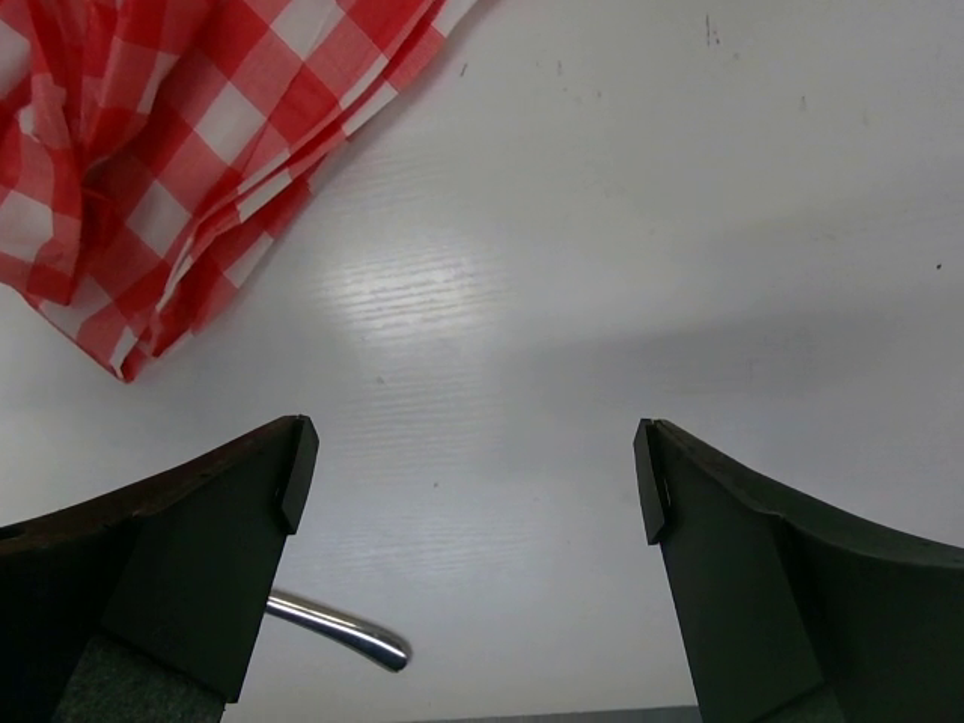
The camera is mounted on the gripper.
Question: How much do the fingers need to go left or right to get in line with the cloth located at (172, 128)?
Answer: Left: 161 mm

Question: From the fingertips, how far forward (along the gripper axis) is the cloth?
Answer: 199 mm

